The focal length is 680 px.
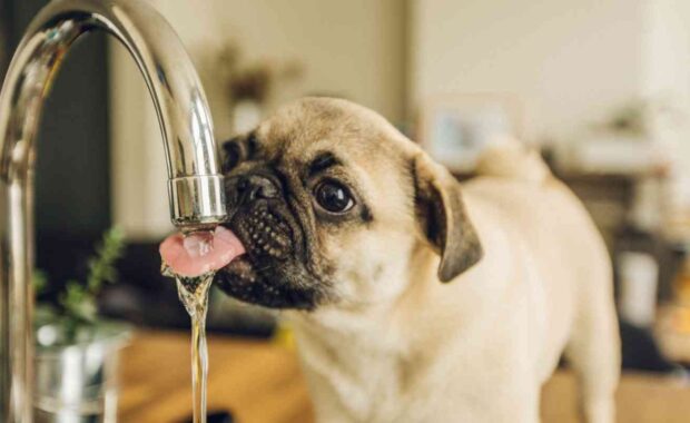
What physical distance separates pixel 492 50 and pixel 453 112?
0.67m

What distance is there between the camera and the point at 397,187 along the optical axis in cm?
52

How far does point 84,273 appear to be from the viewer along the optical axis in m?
2.04

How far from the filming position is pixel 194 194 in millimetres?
328

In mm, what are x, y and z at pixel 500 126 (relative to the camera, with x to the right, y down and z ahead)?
(560, -307, 2436)

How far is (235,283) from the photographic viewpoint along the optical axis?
0.46 metres

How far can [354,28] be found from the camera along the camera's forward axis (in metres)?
3.23

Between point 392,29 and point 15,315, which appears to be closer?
point 15,315

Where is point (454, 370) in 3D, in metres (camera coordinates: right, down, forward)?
(0.08, 0.11, 0.48)

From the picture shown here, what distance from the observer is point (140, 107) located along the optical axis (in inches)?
113

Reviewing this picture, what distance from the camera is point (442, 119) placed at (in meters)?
1.79

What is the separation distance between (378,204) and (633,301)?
1.14 meters

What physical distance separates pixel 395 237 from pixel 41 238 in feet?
7.30

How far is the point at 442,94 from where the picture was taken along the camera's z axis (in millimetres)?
2973

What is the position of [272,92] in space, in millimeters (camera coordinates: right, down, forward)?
(-359, -583, 3322)

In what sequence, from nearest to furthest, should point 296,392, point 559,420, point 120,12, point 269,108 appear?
point 120,12
point 559,420
point 296,392
point 269,108

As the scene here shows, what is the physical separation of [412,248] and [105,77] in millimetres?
2700

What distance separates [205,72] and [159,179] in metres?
0.62

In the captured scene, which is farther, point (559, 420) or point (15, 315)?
point (559, 420)

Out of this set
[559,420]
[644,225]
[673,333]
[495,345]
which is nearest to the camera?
[495,345]

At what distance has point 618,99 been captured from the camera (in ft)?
9.11

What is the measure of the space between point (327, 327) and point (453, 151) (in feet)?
2.38

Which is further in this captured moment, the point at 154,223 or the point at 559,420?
the point at 154,223
